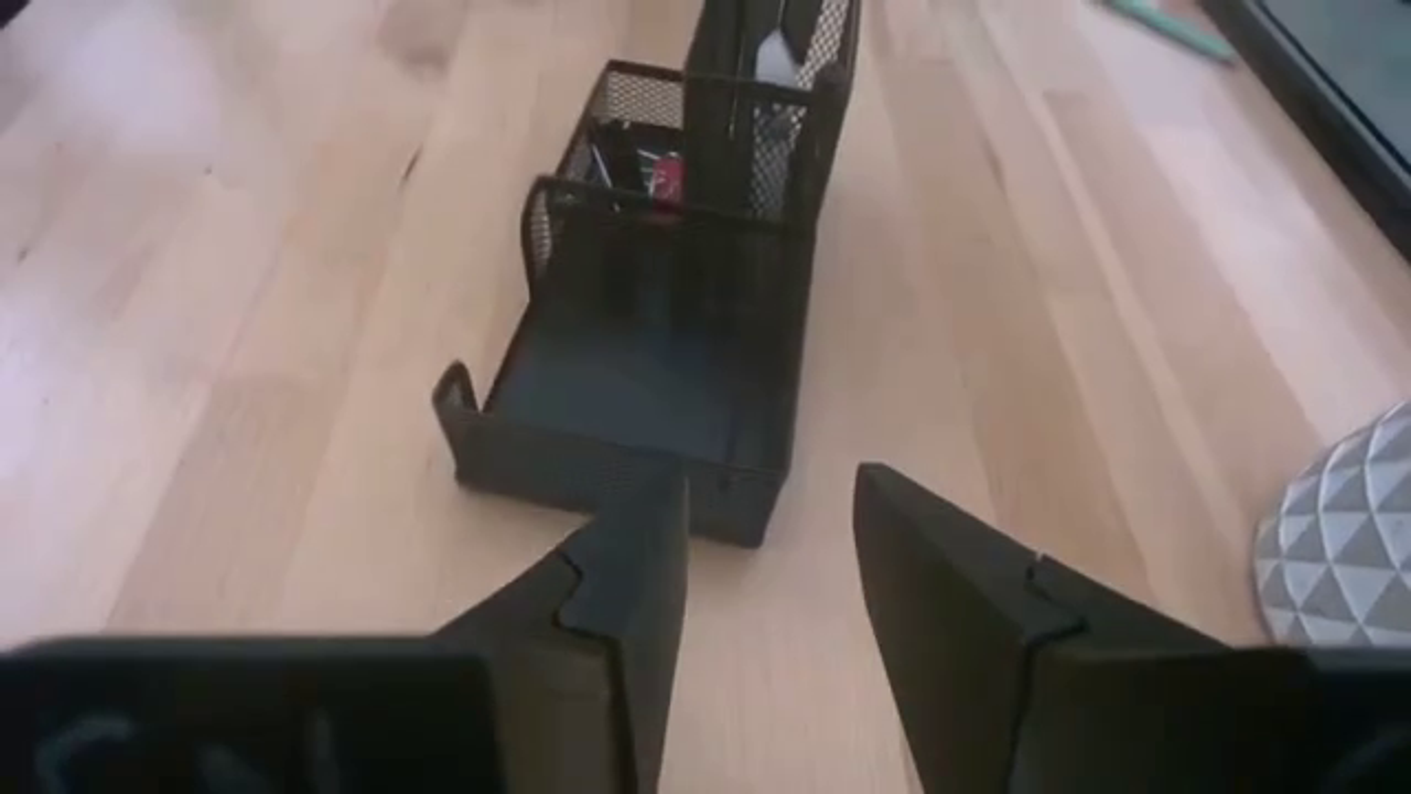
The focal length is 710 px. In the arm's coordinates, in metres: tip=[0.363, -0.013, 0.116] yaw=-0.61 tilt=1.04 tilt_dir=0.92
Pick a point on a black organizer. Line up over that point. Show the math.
Black organizer: at (644, 387)
Where the gripper would land: (710, 725)
Offset right in the image ≈ -0.026 m
Offset up in the image ≈ 0.115 m
Image right, in the arm's axes = (cos(yaw), sin(yaw)) = (cos(-0.61), sin(-0.61)) = (0.820, -0.573)
Image up, in the arm's axes = (-sin(yaw), cos(yaw)) = (0.573, 0.820)
Move = offset right · image right + offset up · image up = -0.026 · (0.820, -0.573) + 0.115 · (0.573, 0.820) = (0.045, 0.109) m
Goal = tip + move = (0.363, -0.013) + (0.045, 0.109) = (0.408, 0.096) m
Distance to move = √(0.045² + 0.109²) = 0.118 m
Already lined up (within 0.02 m)? 0.118 ≥ 0.02, so no
